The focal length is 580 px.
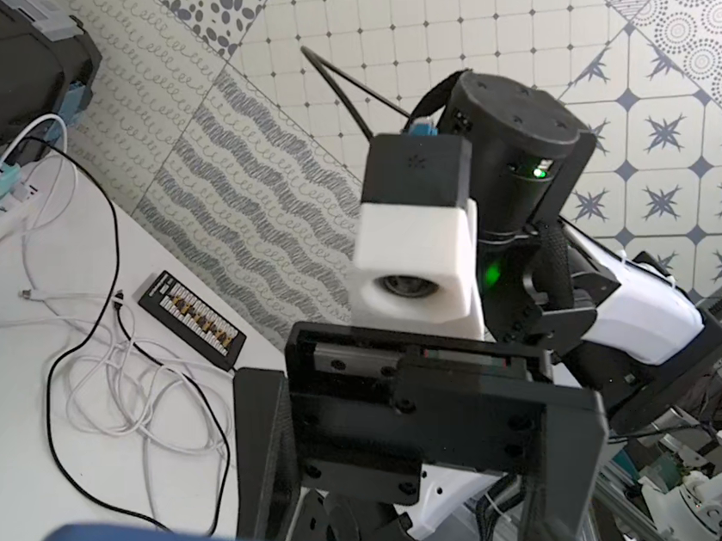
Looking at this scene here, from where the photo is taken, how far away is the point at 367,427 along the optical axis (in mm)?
241

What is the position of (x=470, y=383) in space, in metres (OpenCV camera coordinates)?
(0.038, 0.037, 0.214)

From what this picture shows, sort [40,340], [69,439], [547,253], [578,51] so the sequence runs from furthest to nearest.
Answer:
[578,51]
[40,340]
[69,439]
[547,253]

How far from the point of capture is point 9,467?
0.477 meters

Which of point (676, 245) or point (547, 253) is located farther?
point (676, 245)

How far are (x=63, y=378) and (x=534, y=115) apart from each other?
0.514 metres

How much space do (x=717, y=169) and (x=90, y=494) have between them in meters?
0.769

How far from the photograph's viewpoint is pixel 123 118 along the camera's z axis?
817 millimetres

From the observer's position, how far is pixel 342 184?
80.2 centimetres

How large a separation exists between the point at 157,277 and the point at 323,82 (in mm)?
331

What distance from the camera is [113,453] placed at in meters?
0.554

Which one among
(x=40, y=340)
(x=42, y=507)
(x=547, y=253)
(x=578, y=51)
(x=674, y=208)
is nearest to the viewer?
(x=547, y=253)

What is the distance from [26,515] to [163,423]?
0.554 ft

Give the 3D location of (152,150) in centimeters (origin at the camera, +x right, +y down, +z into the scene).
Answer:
(-31.2, -16.8, 82.7)

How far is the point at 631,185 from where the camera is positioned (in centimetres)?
75.4

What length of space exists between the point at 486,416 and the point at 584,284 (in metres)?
0.143

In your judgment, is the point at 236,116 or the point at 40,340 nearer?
the point at 40,340

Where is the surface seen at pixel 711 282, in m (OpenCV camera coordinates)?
(0.445, 0.011, 0.792)

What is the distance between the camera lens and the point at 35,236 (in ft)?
2.166

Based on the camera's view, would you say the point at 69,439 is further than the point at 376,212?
Yes

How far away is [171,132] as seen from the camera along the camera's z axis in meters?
0.812

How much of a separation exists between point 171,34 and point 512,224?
0.661 metres

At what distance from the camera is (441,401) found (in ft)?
0.714
